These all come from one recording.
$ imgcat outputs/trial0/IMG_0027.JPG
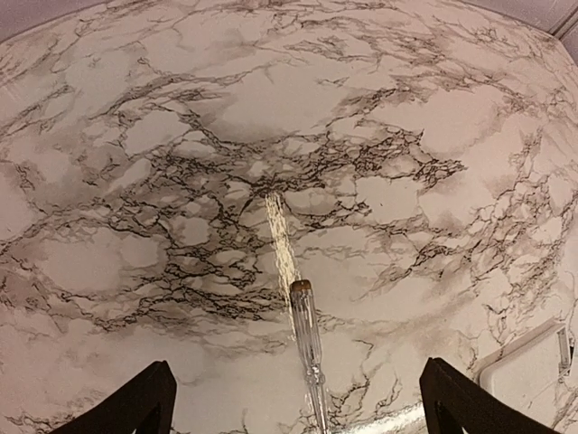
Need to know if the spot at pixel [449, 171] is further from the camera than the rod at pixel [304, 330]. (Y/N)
Y
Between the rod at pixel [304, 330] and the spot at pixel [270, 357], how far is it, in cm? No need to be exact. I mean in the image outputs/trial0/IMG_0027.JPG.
3 cm
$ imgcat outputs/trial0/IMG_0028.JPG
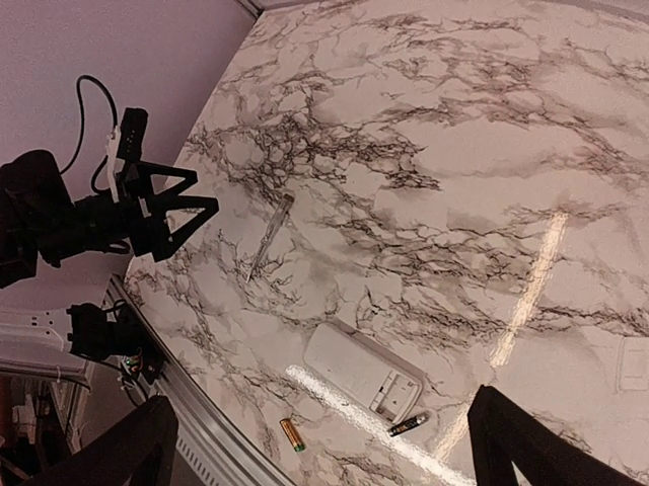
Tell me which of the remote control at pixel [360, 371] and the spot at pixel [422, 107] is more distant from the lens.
The spot at pixel [422, 107]
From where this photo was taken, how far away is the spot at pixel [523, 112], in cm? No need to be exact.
32 cm
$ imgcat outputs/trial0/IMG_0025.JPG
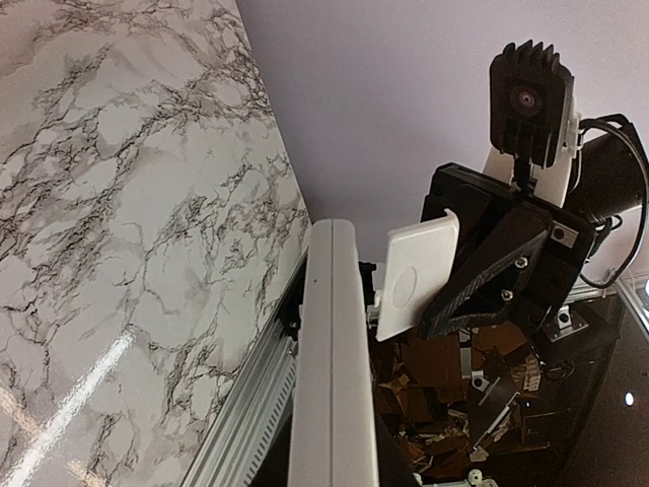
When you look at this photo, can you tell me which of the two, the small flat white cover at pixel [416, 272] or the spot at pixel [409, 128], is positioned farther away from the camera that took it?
The spot at pixel [409, 128]
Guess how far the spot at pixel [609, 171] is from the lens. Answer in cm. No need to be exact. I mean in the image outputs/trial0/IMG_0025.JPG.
17 cm
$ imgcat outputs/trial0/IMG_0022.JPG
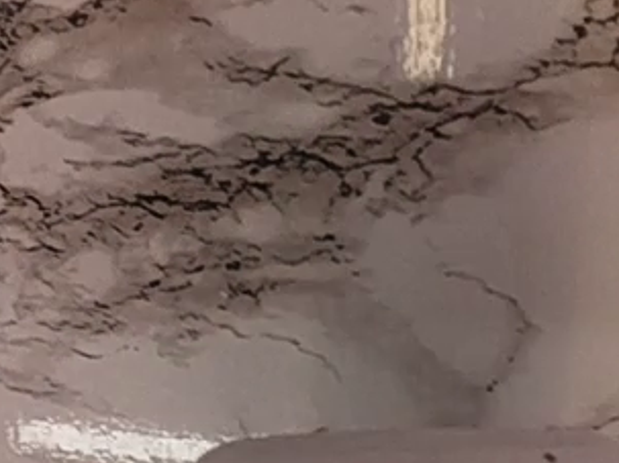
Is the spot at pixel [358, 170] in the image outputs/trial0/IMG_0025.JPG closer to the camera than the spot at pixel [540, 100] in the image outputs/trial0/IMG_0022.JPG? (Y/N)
N
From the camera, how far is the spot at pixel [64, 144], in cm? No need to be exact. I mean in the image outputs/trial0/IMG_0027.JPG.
22 cm
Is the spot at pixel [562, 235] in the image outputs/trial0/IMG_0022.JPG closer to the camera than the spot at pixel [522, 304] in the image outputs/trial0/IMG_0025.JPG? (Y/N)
Y
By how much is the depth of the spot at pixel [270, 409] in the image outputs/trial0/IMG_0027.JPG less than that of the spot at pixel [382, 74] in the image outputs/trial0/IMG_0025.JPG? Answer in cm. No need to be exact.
41 cm
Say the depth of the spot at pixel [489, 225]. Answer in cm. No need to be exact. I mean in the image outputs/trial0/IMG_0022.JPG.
14 cm
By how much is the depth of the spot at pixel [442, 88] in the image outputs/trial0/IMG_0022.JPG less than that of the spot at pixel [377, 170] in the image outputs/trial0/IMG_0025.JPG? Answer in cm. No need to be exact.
56 cm
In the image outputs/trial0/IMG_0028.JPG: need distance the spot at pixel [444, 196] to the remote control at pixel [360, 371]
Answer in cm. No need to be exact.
20 cm
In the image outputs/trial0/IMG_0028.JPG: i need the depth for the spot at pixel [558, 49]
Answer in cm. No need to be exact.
31 cm
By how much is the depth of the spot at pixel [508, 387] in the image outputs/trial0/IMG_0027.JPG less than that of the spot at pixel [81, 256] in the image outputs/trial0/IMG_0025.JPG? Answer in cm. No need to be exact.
5 cm
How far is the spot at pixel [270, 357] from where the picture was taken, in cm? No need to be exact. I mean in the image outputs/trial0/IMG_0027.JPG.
20 cm
